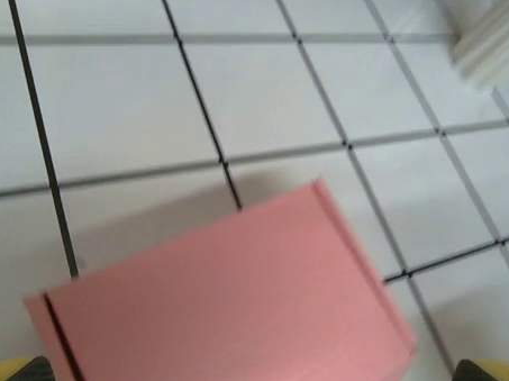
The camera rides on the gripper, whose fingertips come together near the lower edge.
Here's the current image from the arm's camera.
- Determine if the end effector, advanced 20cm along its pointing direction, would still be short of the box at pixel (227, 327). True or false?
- False.
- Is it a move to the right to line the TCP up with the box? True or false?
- False.
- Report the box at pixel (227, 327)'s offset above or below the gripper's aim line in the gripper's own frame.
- Down 5.7cm.
